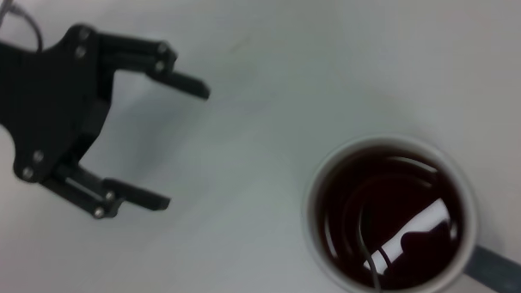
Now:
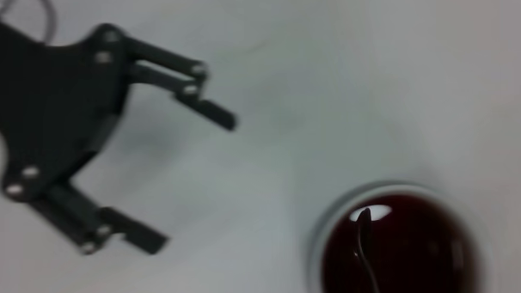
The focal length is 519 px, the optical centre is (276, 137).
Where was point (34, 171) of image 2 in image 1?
[40, 155]
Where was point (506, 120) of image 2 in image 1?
[488, 66]
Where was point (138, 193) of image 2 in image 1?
[155, 186]
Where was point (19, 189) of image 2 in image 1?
[29, 172]
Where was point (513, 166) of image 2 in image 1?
[500, 108]
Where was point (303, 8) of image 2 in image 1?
out of view
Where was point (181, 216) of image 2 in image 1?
[195, 201]
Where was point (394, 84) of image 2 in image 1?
[375, 50]
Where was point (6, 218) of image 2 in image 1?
[43, 225]
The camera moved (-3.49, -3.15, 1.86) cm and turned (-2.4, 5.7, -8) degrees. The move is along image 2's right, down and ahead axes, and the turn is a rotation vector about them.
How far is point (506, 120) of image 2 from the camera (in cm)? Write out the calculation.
Match in image 1: (488, 66)
Lens distortion: small
Without the rotation = (488, 66) rotated by (2.4, -5.7, 8) degrees = (440, 73)
Disparity in x = 440 − 506 = -66 px
Pixels from centre = 440 − 276 = 164 px
Depth = (focal length × move right − pixels from centre × move ahead) / disparity = (519 × (-3.49) − 164 × 1.86) / (-66) = (-1811.31 − 305.04) / (-66) = -2116.35 / (-66) = 32.1 cm
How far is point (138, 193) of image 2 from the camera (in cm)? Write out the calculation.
Match in image 1: (155, 186)
Lens distortion: small
Without the rotation = (155, 186) rotated by (2.4, -5.7, 8) degrees = (95, 144)
Disparity in y = 144 − 193 = -49 px
Pixels from centre = 144 − 137 = 7 px
Depth = (focal length × move down − pixels from centre × move ahead) / disparity = (519 × (-3.15) − 7 × 1.86) / (-49) = (-1634.85 − 13.02) / (-49) = -1647.87 / (-49) = 33.6 cm
